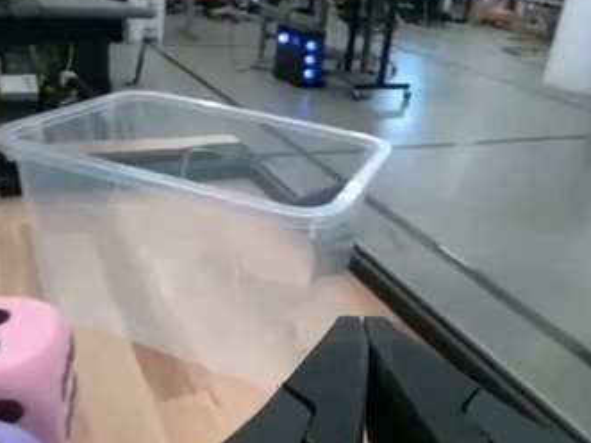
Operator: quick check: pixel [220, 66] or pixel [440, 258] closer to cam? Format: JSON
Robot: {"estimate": "pixel [440, 258]"}
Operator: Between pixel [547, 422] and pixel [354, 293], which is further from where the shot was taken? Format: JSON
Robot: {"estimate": "pixel [354, 293]"}
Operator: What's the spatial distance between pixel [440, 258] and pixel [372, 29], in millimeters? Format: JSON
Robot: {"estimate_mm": 2921}
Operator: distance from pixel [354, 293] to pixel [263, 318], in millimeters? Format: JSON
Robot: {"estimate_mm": 172}
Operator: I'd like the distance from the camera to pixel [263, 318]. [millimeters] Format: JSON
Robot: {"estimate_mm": 389}
